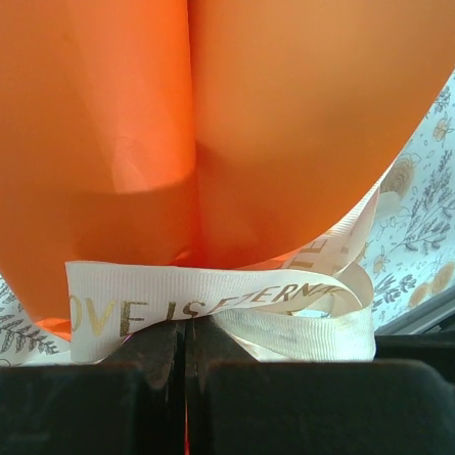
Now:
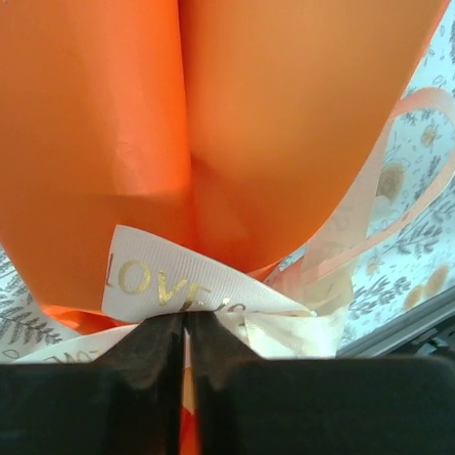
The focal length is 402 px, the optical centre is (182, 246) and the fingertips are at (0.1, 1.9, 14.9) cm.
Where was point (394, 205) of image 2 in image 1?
[403, 201]
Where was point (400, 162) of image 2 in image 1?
[410, 157]
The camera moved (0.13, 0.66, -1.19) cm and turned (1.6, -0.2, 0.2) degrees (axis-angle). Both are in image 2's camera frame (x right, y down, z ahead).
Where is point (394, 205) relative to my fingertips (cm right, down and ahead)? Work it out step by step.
Same point in image 1: (403, 201)
Lens distortion: small
Corrected for the turn = (403, 201) rotated by (-1.6, 0.2, -0.2) degrees = (404, 211)
Parallax in x = 404 - 394 = 10 px
Pixels from centre = 404 - 182 = 222 px
Depth = (focal length · move right - pixels from centre · move ahead) / parallax = (402 · 0.13 - 222 · (-1.19)) / 10 = (52.26 - (-264.18)) / 10 = 316.44 / 10 = 31.6 cm
Right of the camera ≈ 16.8 cm
Down from the camera ≈ -3.3 cm
Offset = (right, down, depth) - fingertips = (16.8, -3.3, 31.6) - (0.1, 1.9, 14.9) = (16.7, -5.2, 16.7) cm
If I closed now, would that point be between the fingertips? no
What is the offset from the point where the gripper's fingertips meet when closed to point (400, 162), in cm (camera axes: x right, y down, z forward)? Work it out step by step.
Same point in image 1: (410, 157)
Lens distortion: small, but the point shifts too little to triangulate reliably
Depth by eye ≈ 29.4 cm
Right of the camera ≈ 16.1 cm
Down from the camera ≈ -6.2 cm
Offset = (right, down, depth) - fingertips = (16.1, -6.2, 29.4) - (0.1, 1.9, 14.9) = (16.0, -8.1, 14.5) cm
If I closed now, would that point be between the fingertips? no
